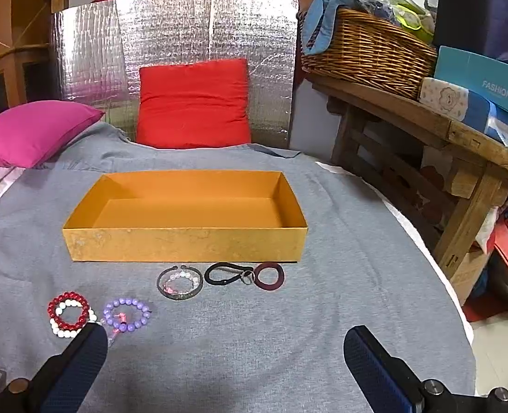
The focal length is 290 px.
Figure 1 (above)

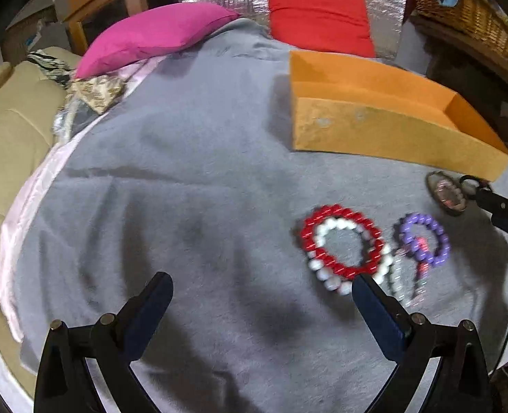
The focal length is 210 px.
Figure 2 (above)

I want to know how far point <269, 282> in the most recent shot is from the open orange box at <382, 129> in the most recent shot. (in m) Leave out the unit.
0.176
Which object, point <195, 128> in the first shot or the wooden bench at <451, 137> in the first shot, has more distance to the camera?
point <195, 128> in the first shot
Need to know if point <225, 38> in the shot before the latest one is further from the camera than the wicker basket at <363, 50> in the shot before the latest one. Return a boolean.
True
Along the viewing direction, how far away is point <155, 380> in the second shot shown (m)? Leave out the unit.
0.103
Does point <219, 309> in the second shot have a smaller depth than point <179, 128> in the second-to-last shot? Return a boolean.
True
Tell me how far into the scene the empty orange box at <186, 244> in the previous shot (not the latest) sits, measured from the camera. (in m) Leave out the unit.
0.387
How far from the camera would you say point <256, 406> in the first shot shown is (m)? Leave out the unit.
0.233
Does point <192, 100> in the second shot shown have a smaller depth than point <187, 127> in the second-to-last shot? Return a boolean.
True
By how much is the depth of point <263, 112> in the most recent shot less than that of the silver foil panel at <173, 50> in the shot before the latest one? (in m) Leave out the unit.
0.708
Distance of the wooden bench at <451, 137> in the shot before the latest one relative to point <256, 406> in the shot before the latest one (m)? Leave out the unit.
0.495
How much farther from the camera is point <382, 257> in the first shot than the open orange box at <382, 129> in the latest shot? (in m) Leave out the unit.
0.290
